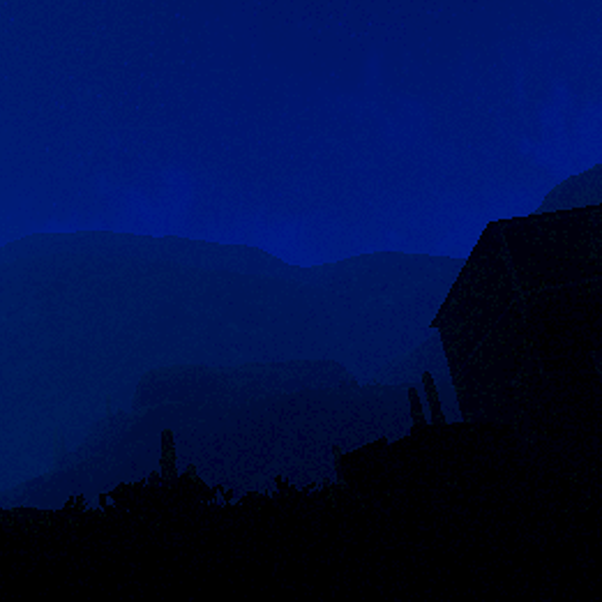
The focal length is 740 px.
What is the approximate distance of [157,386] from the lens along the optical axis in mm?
63297

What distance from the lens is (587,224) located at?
67.3 ft

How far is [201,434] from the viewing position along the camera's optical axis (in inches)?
2109

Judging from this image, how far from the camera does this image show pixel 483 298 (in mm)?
22464

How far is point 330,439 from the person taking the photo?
4921cm

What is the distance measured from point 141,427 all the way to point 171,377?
5207mm

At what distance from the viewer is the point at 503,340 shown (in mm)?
21314

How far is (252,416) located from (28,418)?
43560 millimetres

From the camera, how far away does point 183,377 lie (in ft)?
208

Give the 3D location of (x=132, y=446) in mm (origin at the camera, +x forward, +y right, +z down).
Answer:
(56570, -10677, 9105)

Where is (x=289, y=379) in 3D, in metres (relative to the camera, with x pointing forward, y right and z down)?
(67.32, -0.62, 6.29)

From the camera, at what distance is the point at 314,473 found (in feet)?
155

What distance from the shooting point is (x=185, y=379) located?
63.2 m

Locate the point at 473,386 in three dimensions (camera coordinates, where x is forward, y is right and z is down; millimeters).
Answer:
(24903, 5696, 2807)
